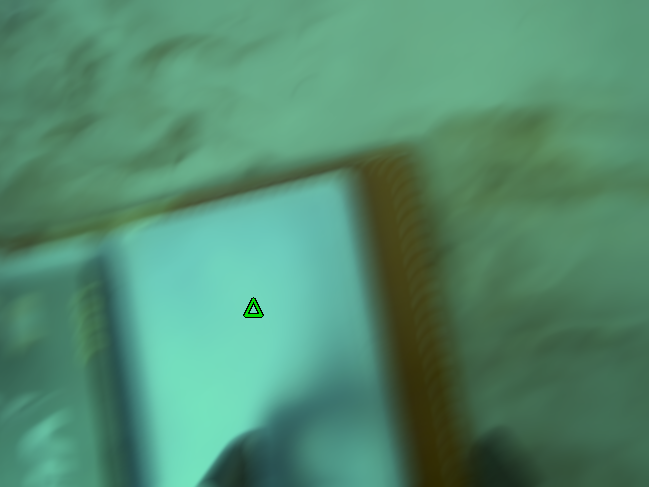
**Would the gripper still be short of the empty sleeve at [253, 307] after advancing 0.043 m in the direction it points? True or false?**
False

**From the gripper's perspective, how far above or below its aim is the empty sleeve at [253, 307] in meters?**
Up by 0.022 m

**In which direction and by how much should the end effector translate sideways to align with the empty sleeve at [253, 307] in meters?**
Left by 0.024 m

